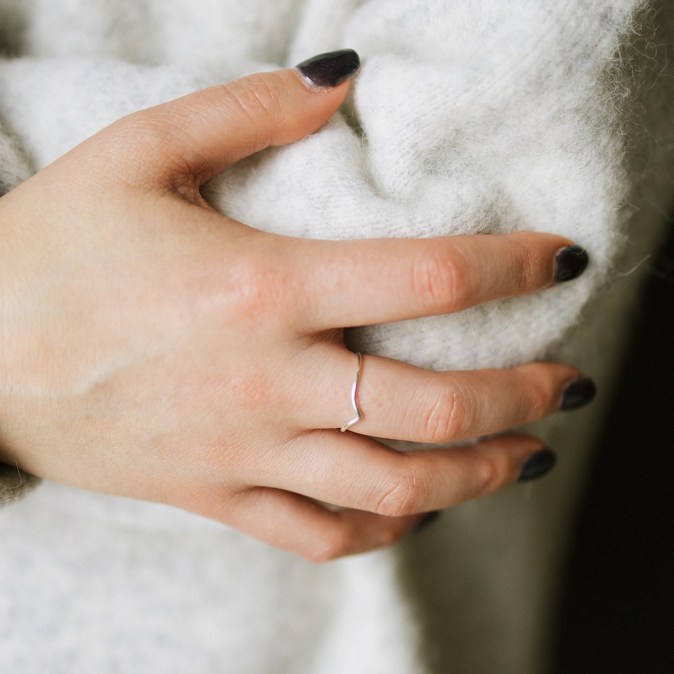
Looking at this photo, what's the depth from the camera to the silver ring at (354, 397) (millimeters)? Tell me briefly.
The depth of the silver ring at (354, 397) is 174 mm.

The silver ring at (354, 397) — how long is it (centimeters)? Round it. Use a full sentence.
From one end to the other, the silver ring at (354, 397) is roughly 2 cm.

